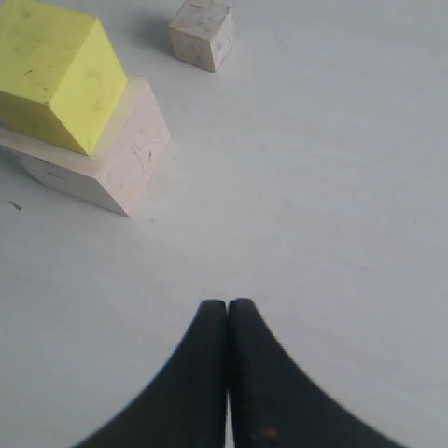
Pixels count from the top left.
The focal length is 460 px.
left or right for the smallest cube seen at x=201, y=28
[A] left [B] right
A

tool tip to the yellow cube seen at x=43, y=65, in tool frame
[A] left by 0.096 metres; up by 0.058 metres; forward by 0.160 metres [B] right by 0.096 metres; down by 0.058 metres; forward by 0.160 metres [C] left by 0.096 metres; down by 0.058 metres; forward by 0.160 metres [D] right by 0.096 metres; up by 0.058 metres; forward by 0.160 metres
A

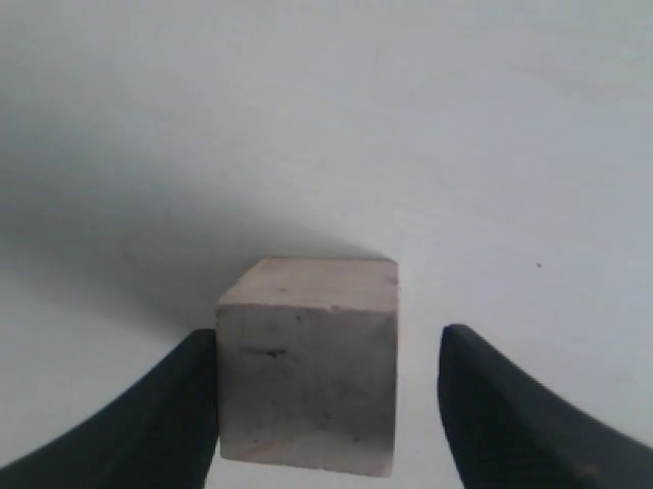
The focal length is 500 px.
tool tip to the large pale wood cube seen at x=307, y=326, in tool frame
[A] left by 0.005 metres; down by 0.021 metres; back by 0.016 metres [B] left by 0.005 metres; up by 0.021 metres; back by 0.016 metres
B

